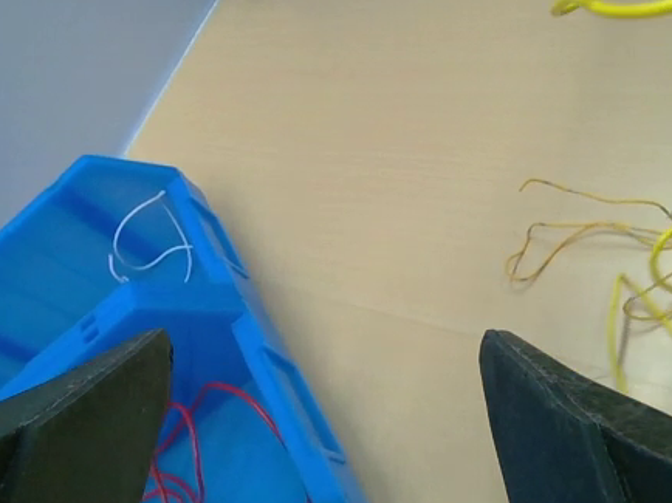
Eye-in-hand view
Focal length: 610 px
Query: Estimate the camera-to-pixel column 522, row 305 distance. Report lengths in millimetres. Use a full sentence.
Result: The range from the camera to pixel column 522, row 305 is 335 mm.
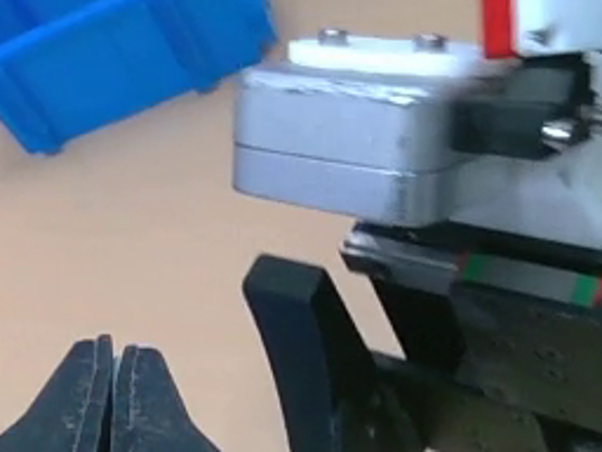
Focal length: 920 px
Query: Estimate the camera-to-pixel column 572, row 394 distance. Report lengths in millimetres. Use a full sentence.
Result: The range from the camera to pixel column 572, row 394 is 213 mm.
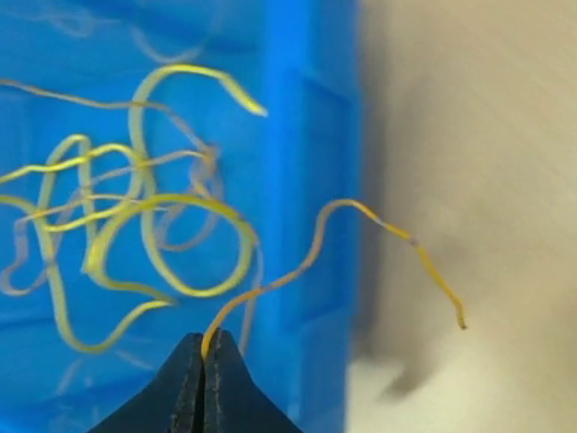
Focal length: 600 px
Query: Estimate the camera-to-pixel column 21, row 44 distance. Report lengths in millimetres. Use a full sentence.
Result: The range from the camera to pixel column 21, row 44 is 236 mm.
